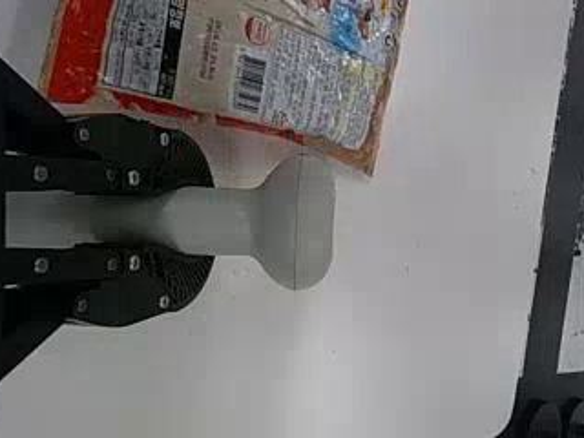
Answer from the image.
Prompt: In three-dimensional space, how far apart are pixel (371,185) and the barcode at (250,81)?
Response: 145 millimetres

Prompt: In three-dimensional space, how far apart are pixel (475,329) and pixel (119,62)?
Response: 402 millimetres

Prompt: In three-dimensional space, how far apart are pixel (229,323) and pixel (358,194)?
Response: 145 millimetres

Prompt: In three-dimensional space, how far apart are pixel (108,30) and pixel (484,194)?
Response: 365 millimetres

